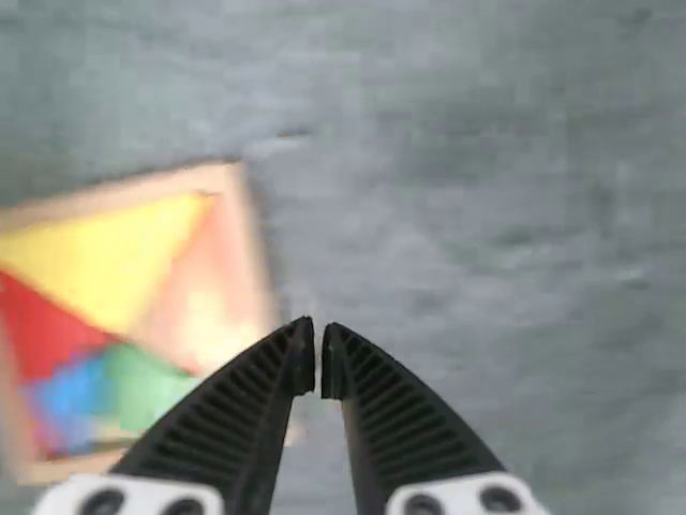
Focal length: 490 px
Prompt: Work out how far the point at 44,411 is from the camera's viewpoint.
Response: 22.1 centimeters.

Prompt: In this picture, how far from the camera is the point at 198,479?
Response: 7.8 centimeters.

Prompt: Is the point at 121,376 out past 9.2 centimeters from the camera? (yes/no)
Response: Yes.

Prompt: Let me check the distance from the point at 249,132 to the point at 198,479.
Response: 14.2 centimeters.

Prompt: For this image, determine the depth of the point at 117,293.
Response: 20.7 centimeters.

